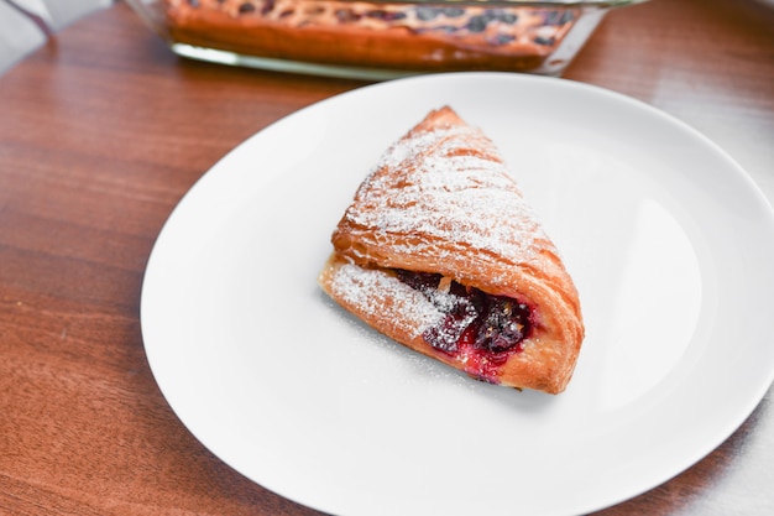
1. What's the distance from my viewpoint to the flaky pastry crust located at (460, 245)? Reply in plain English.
43.1 cm.
